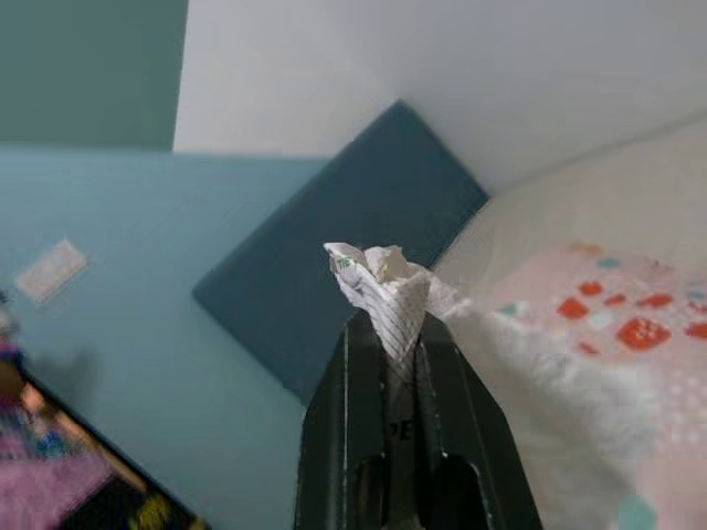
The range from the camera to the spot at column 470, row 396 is 3.0 in.
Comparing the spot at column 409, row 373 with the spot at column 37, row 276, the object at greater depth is the spot at column 37, row 276.
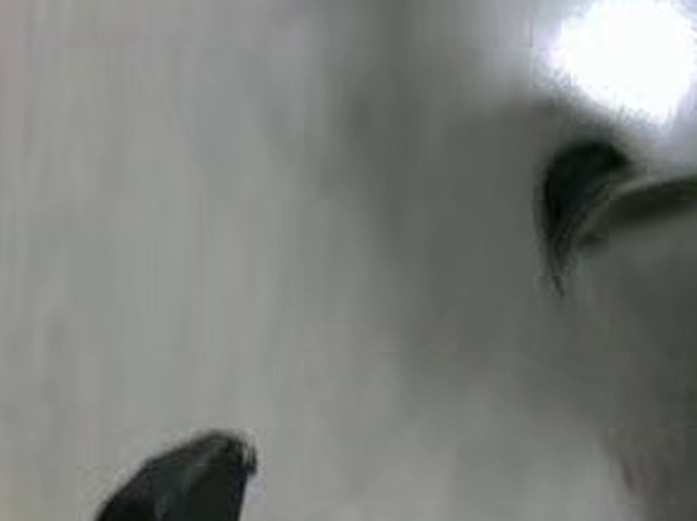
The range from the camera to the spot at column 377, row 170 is 24.1 in.
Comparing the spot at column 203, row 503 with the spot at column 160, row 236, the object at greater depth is the spot at column 160, row 236.
